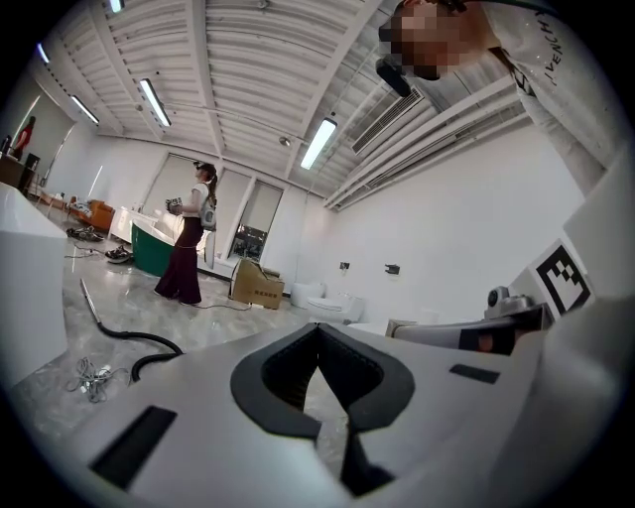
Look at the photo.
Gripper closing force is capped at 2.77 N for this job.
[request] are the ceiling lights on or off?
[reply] On
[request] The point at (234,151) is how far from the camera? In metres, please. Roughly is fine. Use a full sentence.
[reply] The distance from the camera to the point at (234,151) is 3.0 m.
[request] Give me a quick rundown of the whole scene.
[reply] Fisheye view past a gripper with black jaws into a white room with a ribbed ceiling and a shiny grey floor. A woman in a long dark skirt walks past a green and white tub, and someone with a blurred face leans in at the top right. There's also a cardboard box, white toilet-like fixtures by the wall, and a black hose and loose cables on the floor.
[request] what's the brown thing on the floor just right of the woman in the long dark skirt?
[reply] A cardboard box
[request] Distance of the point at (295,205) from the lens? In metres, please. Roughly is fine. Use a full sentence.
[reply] The point at (295,205) is at a depth of 3.8 m.
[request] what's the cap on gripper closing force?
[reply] 2.77 N
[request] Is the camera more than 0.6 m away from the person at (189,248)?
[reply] Yep.
